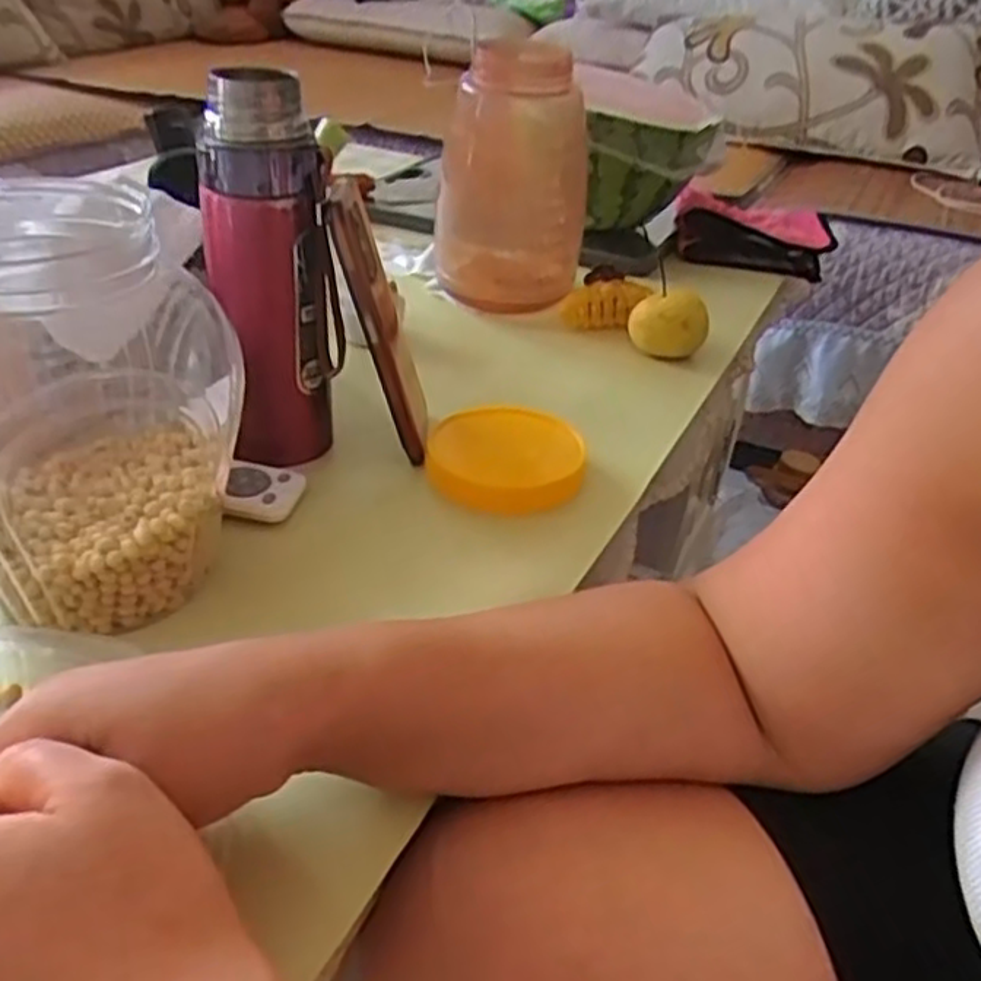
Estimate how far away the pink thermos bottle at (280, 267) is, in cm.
52.9
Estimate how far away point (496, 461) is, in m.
0.55
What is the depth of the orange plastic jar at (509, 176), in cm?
78.0
